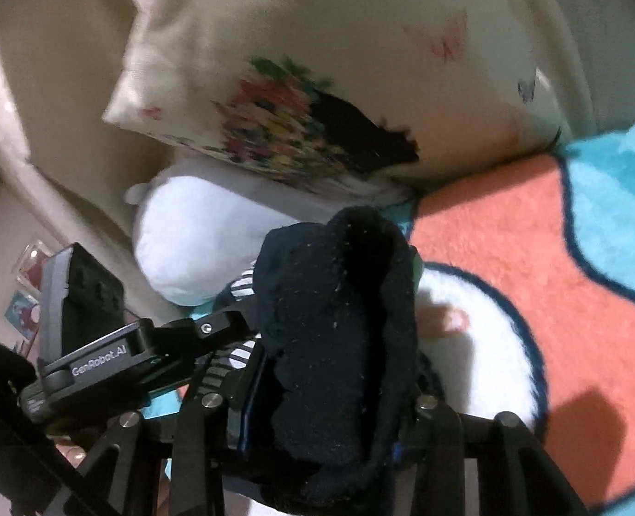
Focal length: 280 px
Does this frame include the plush blanket? Yes or no?
Yes.
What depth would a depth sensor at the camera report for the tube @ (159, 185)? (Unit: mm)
Tube not found.
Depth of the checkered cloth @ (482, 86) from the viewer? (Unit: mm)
Not in frame.
